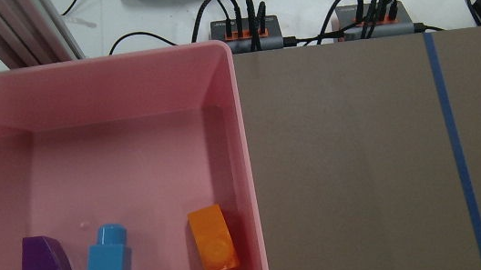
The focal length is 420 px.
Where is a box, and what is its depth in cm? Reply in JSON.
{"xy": [59, 150], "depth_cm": 43.6}
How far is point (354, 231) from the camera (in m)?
0.409
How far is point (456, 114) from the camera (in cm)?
44.3
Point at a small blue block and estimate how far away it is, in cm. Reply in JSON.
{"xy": [109, 256], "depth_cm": 37.2}
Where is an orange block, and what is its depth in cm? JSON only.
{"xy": [209, 227], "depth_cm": 37.8}
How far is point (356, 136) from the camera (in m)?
0.437
